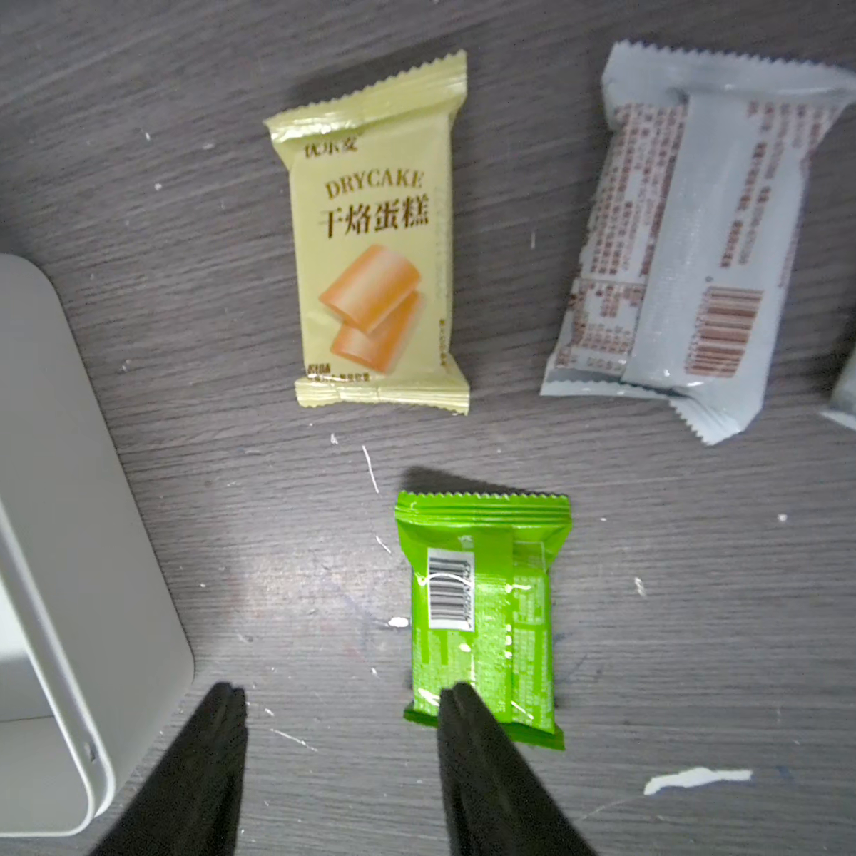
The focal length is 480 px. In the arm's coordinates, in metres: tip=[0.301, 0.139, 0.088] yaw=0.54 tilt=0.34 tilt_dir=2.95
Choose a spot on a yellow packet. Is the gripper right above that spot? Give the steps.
Yellow packet: pixel (363, 147)
Going straight down, the gripper lands at: (413, 544)
Error right in the image: about -0.017 m
Error up in the image: about 0.110 m
Image right, in the arm's axes = (cos(yaw), sin(yaw)) = (cos(0.54), sin(0.54)) = (0.858, 0.514)
Image up, in the arm's axes = (-sin(yaw), cos(yaw)) = (-0.514, 0.858)
Move = error right * image right + error up * image up = -0.017 * (0.858, 0.514) + 0.110 * (-0.514, 0.858) = (-0.071, 0.086) m
New position = tip + move = (0.301, 0.139) + (-0.071, 0.086) = (0.230, 0.225) m
Distance to move = sqrt((-0.071)^2 + 0.086^2) = 0.112 m
Lined up (within 0.02 m)? 0.112 >= 0.02, so no
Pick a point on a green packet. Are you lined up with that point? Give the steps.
Green packet: pixel (482, 545)
Going straight down, the gripper lands at: (413, 544)
Error right in the image: about 0.022 m
Error up in the image: about 0.002 m
Image right, in the arm's axes = (cos(yaw), sin(yaw)) = (cos(0.54), sin(0.54)) = (0.858, 0.514)
Image up, in the arm's axes = (-sin(yaw), cos(yaw)) = (-0.514, 0.858)
Move = error right * image right + error up * image up = 0.022 * (0.858, 0.514) + 0.002 * (-0.514, 0.858) = (0.018, 0.013) m
New position = tip + move = (0.301, 0.139) + (0.018, 0.013) = (0.319, 0.152) m
Distance to move = sqrt(0.018^2 + 0.013^2) = 0.022 m
Lined up (within 0.02 m)? 0.022 >= 0.02, so no
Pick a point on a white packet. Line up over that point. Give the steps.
White packet: pixel (720, 123)
Going straight down, the gripper lands at: (413, 544)
Error right in the image: about 0.069 m
Error up in the image: about 0.110 m
Image right, in the arm's axes = (cos(yaw), sin(yaw)) = (cos(0.54), sin(0.54)) = (0.858, 0.514)
Image up, in the arm's axes = (-sin(yaw), cos(yaw)) = (-0.514, 0.858)
Move = error right * image right + error up * image up = 0.069 * (0.858, 0.514) + 0.110 * (-0.514, 0.858) = (0.003, 0.130) m
New position = tip + move = (0.301, 0.139) + (0.003, 0.130) = (0.304, 0.269) m
Distance to move = sqrt(0.003^2 + 0.130^2) = 0.130 m
Lined up already (within 0.02 m)? 0.130 >= 0.02, so no
